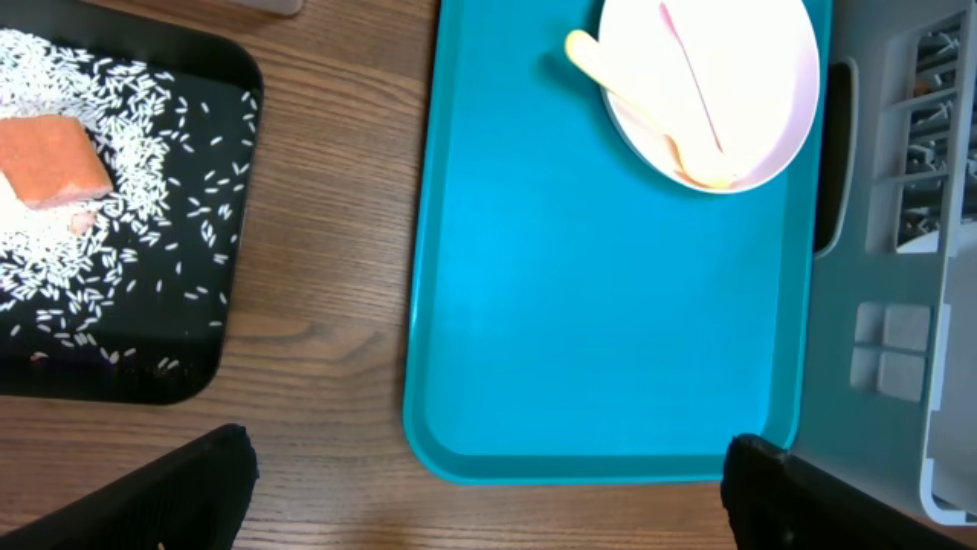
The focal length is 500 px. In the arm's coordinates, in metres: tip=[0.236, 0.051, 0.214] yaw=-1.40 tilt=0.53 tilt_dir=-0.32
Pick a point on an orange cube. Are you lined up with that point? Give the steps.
Orange cube: at (55, 156)
Spot straight below the gripper: (391, 332)
Error right in the image ≈ -0.167 m
Error up in the image ≈ 0.093 m
Image right, in the arm's axes = (cos(yaw), sin(yaw)) = (cos(-1.40), sin(-1.40)) = (0.170, -0.985)
Image up, in the arm's axes = (-sin(yaw), cos(yaw)) = (0.985, 0.170)
Move = error right × image right + error up × image up = -0.167 × (0.170, -0.985) + 0.093 × (0.985, 0.170) = (0.063, 0.180) m
Target = tip + move = (0.236, 0.051) + (0.063, 0.180) = (0.299, 0.231) m
Distance to move = √(0.063² + 0.180²) = 0.191 m
Lined up (within 0.02 m)? 0.191 ≥ 0.02, so no
